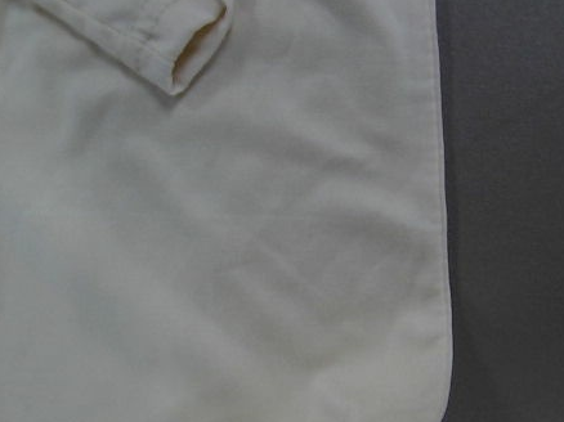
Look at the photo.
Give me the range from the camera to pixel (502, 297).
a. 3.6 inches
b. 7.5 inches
b
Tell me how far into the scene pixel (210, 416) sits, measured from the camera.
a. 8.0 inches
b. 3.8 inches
a
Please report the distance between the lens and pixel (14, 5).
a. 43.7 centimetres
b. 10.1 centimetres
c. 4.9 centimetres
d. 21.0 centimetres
d
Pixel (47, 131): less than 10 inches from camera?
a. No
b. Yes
b
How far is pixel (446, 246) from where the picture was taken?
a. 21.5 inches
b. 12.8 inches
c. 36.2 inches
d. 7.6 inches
d
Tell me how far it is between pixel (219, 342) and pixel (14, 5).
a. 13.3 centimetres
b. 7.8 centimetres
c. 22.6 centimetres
a
